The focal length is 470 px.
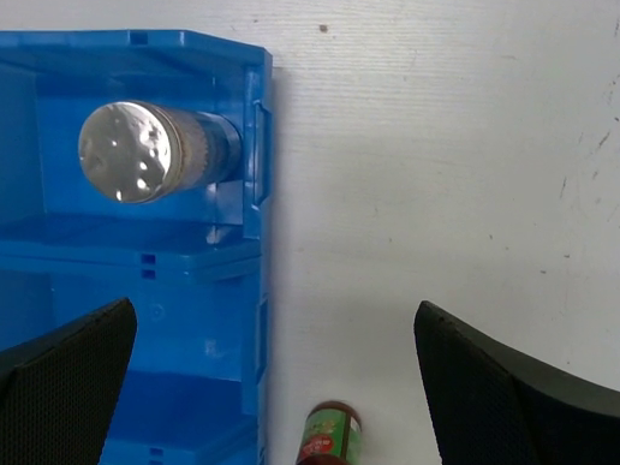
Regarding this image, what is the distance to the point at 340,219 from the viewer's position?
1.342 ft

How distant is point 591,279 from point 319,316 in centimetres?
22.9

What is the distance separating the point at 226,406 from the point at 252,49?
0.950 ft

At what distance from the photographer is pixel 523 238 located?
39.1 centimetres

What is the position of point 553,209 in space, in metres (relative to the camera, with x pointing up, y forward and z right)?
(0.018, 0.385, 0.195)

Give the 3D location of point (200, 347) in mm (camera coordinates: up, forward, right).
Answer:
(-111, 445, -106)

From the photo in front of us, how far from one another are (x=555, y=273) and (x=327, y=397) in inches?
8.98

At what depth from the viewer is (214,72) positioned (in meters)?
0.380

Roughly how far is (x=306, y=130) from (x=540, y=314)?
251 mm

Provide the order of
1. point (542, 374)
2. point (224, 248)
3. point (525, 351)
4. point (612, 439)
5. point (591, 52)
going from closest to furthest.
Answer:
point (612, 439)
point (542, 374)
point (224, 248)
point (591, 52)
point (525, 351)

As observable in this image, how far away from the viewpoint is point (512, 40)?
1.208ft

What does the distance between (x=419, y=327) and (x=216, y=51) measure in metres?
0.239

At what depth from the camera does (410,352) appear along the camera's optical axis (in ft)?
1.382

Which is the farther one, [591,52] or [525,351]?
[525,351]

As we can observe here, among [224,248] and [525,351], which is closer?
[224,248]

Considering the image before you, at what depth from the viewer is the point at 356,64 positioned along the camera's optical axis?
386 mm

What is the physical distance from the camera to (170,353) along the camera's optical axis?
450 mm

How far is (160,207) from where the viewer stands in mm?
426

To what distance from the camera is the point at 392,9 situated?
37.6 centimetres

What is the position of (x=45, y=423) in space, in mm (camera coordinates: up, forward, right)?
(-39, 92, -55)

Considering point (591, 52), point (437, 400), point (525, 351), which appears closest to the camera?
point (437, 400)

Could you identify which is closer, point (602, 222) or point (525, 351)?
point (602, 222)

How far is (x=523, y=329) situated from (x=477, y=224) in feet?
0.331
